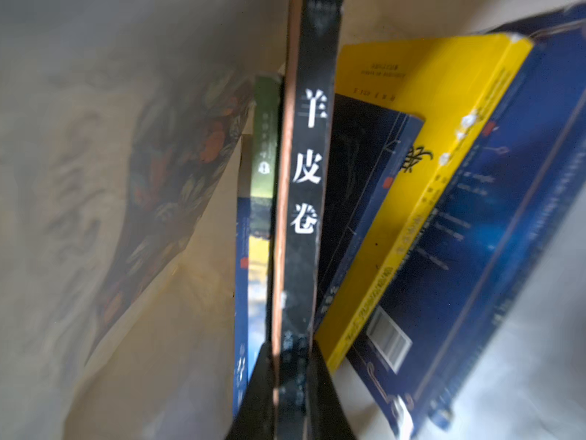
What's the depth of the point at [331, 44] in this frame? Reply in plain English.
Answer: Approximately 64 millimeters.
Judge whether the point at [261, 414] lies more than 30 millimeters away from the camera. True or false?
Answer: True
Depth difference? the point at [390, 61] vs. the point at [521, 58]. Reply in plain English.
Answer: About 37 millimeters further away.
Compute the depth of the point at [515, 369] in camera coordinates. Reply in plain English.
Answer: Roughly 112 millimeters.
